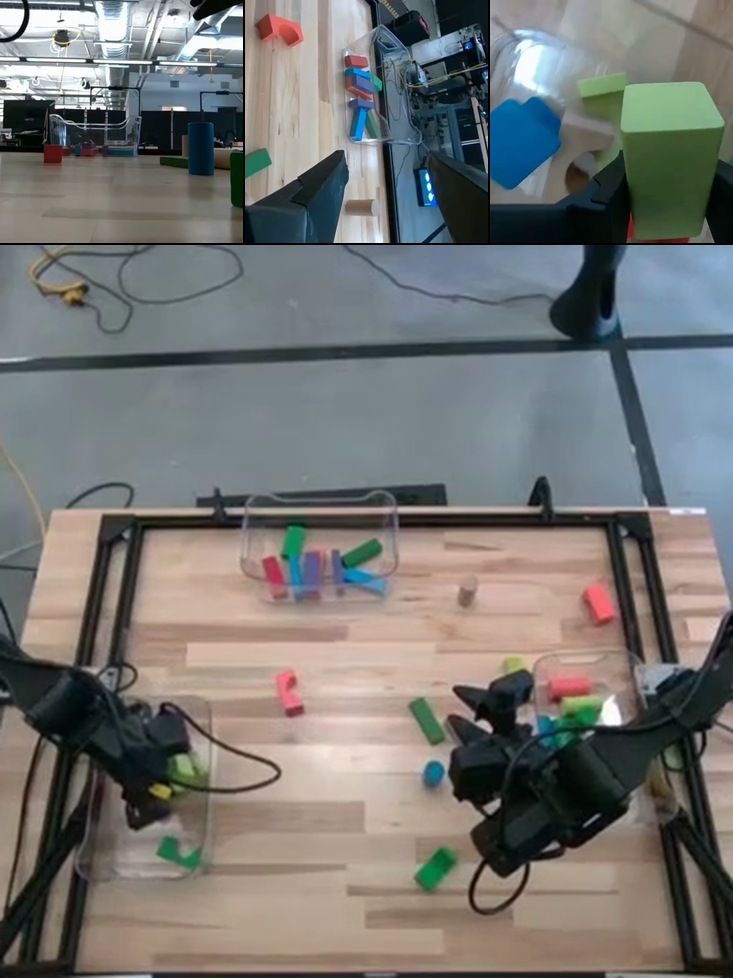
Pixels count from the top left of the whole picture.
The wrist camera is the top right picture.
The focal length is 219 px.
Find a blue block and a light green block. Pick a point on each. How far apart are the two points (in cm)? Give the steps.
Blue block: pixel (507, 142), depth ≈ 9.8 cm
Light green block: pixel (671, 144), depth ≈ 6.6 cm
Difference across the image ≈ 7.0 cm
Depth difference = 9.8 − 6.6 = 3.2 cm
Straight-line distance = √(difference across the image² + depth difference²) = √(7.0² + 3.2²) = 7.7 cm
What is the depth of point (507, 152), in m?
0.098
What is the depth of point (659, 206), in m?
0.085
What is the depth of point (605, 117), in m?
0.138
